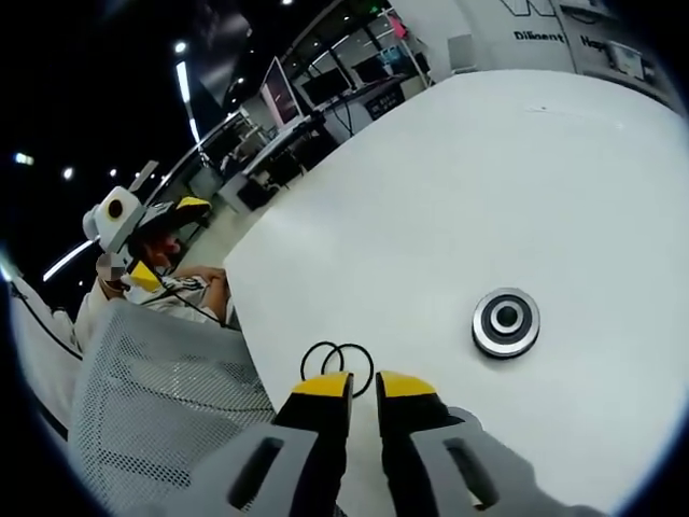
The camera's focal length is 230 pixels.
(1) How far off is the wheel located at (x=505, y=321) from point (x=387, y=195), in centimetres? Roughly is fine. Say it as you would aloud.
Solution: Twenty-two centimetres.
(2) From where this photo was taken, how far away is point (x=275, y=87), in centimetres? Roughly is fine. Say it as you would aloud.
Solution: Fifty-seven centimetres.
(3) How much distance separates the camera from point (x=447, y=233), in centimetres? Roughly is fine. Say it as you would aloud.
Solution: Nineteen centimetres.
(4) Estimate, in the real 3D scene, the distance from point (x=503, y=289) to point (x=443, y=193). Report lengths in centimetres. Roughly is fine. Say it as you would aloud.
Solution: Fifteen centimetres.
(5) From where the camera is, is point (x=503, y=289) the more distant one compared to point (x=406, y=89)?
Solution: No.
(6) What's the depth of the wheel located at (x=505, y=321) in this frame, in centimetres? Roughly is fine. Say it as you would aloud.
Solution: Ten centimetres.
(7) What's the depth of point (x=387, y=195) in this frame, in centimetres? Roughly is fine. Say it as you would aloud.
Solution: Twenty-eight centimetres.
